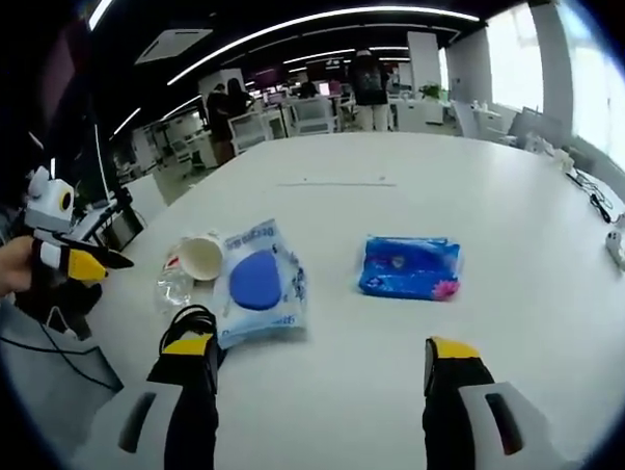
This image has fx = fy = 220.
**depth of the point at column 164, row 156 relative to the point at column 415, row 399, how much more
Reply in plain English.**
The gap is 4155 millimeters.

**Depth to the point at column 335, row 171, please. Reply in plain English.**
Estimated at 589 millimeters.

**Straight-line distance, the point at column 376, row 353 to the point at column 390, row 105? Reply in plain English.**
I'd say 3062 millimeters.

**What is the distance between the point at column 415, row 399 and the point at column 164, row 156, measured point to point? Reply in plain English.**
They're about 6005 millimeters apart.

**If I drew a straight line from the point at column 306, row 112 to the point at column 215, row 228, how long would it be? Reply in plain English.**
About 2639 millimeters apart.

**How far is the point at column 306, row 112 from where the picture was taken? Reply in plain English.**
Close to 2565 millimeters.

